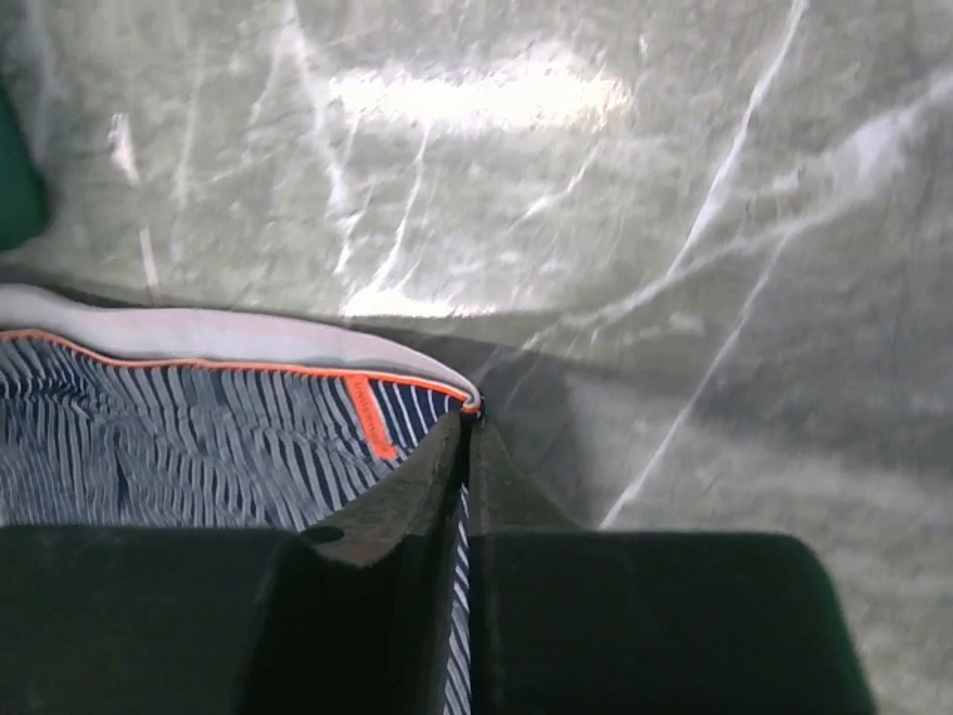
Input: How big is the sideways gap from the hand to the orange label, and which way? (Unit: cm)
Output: left by 3.9
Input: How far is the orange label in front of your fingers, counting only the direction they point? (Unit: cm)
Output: 3.8
